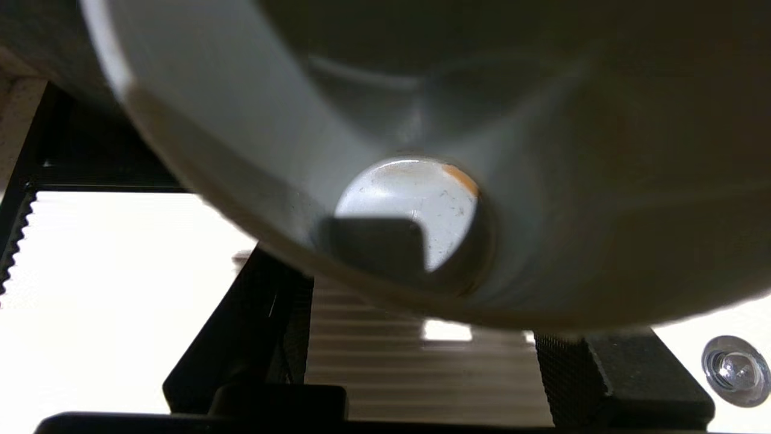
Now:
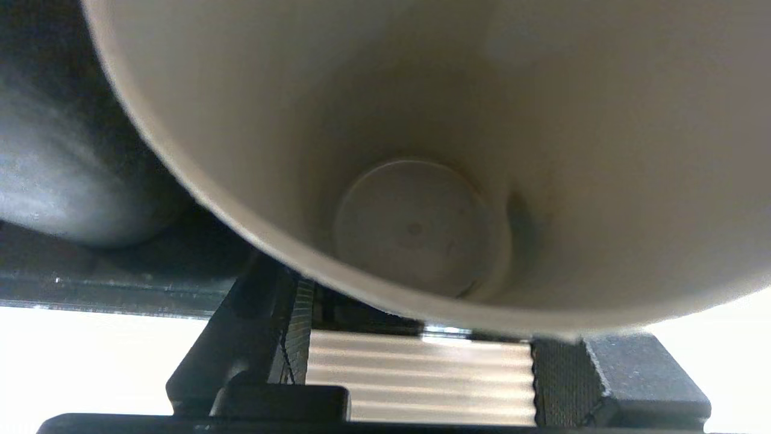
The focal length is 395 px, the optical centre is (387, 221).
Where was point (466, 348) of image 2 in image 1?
hidden
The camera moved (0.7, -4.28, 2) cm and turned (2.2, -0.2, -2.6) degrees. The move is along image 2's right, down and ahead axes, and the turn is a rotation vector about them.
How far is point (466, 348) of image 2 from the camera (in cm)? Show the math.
Match in image 1: hidden, so can't triangulate
Depth ≈ 15.2 cm
